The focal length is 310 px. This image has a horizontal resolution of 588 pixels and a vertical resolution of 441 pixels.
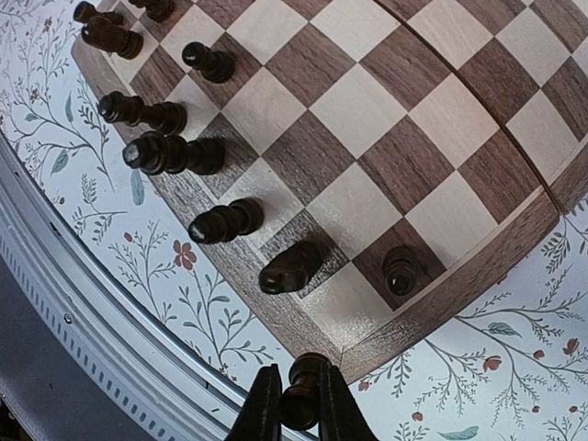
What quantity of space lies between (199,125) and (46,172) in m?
0.192

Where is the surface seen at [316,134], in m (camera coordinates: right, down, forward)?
(0.009, -0.036, 0.130)

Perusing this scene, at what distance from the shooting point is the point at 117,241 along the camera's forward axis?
7.88 inches

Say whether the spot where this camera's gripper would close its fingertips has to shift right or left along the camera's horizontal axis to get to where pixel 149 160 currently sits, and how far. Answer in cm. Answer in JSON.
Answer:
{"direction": "left", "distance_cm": 5.1}

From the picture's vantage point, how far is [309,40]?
0.410 ft

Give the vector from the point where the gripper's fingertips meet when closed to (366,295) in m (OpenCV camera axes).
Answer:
(0.030, -0.018, 0.040)

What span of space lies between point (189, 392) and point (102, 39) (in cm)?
23.8

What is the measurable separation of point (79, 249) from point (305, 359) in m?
0.219

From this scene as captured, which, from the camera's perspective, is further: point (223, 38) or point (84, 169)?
point (84, 169)

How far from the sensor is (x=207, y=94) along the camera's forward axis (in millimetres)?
141

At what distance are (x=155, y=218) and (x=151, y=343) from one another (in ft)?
0.316

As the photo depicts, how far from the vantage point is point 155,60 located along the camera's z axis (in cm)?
14.7

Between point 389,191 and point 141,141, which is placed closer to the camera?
point 141,141

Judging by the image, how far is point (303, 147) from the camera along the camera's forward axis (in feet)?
0.434

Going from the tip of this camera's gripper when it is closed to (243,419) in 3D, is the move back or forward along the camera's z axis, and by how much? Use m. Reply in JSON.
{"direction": "back", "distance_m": 0.032}

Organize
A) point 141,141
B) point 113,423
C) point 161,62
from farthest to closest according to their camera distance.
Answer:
point 113,423 > point 161,62 > point 141,141

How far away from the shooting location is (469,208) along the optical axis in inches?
4.60

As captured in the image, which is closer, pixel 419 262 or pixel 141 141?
pixel 141 141

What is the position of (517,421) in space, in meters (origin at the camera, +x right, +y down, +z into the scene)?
(0.148, 0.135, 0.142)

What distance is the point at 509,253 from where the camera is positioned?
11.4cm

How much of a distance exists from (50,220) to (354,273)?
26.1 centimetres

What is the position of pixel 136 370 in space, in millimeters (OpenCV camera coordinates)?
(-130, 124, 213)

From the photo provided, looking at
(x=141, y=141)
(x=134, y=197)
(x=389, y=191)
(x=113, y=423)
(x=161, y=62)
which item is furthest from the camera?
(x=113, y=423)

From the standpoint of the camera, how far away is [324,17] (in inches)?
4.78

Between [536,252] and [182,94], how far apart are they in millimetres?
203

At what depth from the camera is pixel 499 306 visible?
5.52 inches

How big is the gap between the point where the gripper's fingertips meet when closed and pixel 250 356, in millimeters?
100
